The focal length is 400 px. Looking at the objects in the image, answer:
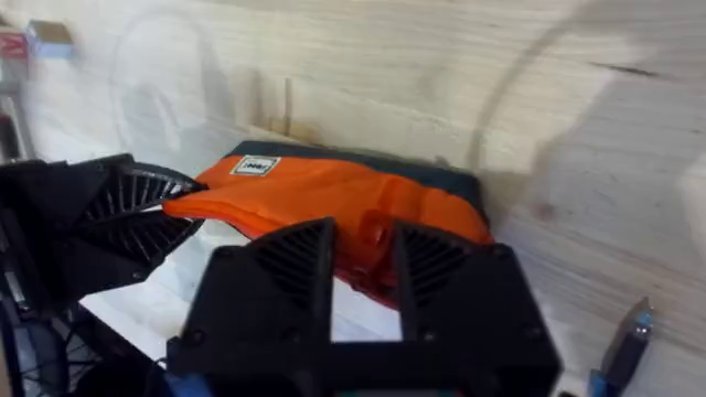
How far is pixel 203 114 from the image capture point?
0.37 metres

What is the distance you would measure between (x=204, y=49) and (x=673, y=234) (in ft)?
1.18

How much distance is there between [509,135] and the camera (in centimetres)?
23.8

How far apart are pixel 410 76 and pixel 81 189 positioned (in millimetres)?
222

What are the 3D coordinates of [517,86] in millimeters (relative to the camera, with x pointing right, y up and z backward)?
(91, 60, -229)

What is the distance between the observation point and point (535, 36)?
219 millimetres

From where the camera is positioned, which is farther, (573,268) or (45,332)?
(45,332)

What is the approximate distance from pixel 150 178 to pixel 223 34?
5.49 inches

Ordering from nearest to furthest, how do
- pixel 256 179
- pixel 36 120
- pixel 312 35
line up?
pixel 256 179 → pixel 312 35 → pixel 36 120

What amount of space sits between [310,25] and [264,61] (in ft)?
0.17

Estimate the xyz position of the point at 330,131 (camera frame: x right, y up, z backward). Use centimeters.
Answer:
(-2.1, 4.6, -30.3)

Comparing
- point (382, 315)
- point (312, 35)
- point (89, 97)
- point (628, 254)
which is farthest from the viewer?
point (89, 97)

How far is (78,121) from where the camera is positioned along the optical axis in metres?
0.49

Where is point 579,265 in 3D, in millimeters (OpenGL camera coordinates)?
(130, -43, -236)

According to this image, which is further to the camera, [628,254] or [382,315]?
[382,315]

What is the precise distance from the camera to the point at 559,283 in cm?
24.4

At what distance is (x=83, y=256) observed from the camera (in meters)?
0.26

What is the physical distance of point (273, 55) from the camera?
0.31 m

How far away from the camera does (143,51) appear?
393mm

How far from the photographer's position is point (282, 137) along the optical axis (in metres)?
0.33

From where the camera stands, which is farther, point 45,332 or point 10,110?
point 45,332

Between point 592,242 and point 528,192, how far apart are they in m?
0.04

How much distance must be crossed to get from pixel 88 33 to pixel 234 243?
28.0 cm
